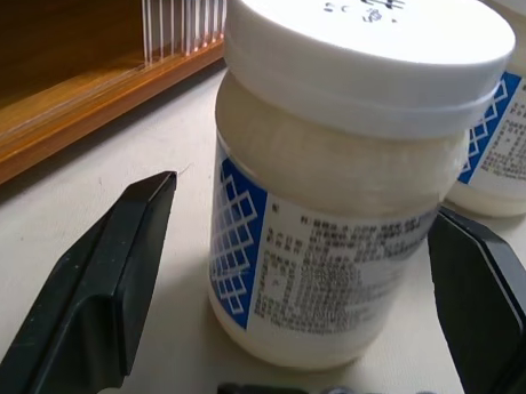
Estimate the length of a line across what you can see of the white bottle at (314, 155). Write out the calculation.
True size ~ 5.0 cm
Edges: (216, 113), (437, 208)
Apparent size = sqrt((437 - 216)**2 + (208 - 113)**2) = 241 px
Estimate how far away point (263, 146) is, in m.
0.086
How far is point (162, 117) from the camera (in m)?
0.221
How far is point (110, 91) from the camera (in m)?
0.203
